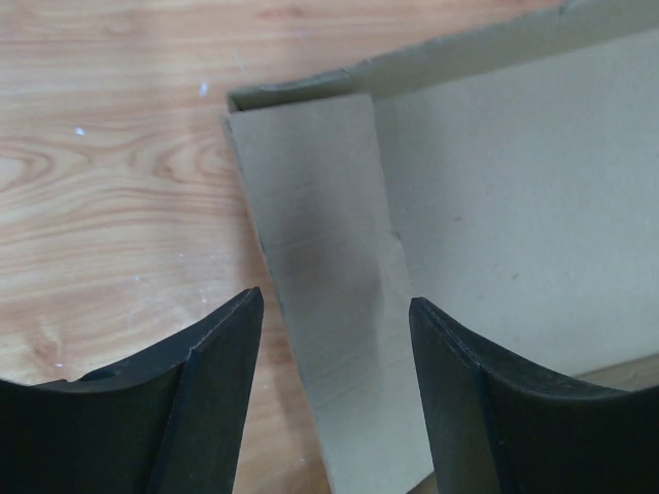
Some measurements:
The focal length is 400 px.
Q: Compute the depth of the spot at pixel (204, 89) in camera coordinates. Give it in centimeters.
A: 20.4 centimeters
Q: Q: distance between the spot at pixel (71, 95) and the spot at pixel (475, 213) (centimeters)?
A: 21.6 centimeters
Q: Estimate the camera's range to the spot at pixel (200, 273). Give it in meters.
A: 0.211 meters
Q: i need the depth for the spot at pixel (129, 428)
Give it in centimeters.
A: 5.7 centimeters
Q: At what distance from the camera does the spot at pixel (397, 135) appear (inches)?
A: 8.3 inches
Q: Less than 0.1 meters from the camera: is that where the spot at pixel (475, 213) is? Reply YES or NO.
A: NO
